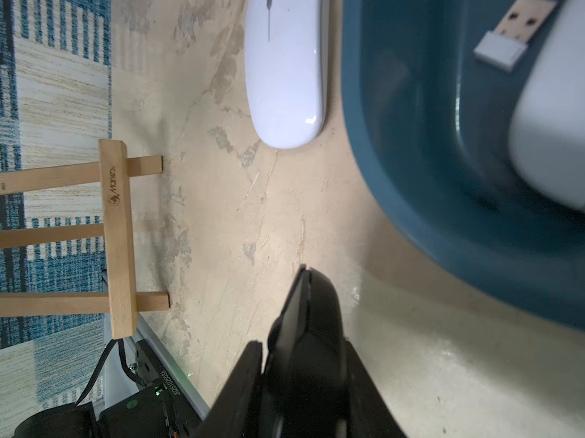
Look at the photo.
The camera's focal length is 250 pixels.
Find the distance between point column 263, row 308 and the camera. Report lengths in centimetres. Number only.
19.4
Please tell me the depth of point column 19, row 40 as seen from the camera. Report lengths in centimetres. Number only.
36.8
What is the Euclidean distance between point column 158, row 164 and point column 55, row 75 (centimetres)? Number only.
29.0
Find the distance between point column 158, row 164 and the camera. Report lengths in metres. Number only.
0.294
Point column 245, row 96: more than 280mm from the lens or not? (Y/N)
N
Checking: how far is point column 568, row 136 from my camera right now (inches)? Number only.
2.7
